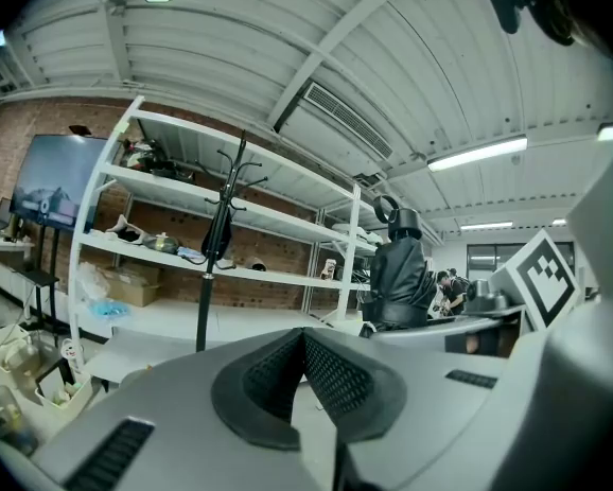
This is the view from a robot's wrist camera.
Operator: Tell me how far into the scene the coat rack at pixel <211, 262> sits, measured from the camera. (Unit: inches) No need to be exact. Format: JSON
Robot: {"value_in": 27}
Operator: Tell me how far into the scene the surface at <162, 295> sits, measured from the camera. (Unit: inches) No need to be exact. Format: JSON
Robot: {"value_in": 43}
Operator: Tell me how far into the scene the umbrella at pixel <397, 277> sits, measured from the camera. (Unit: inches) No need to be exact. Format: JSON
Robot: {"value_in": 6}
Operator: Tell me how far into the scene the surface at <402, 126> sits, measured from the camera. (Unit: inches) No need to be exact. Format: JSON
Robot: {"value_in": 59}
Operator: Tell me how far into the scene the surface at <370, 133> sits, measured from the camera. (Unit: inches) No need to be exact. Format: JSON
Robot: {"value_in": 60}
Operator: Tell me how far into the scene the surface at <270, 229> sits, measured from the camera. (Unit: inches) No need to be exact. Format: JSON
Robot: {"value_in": 64}
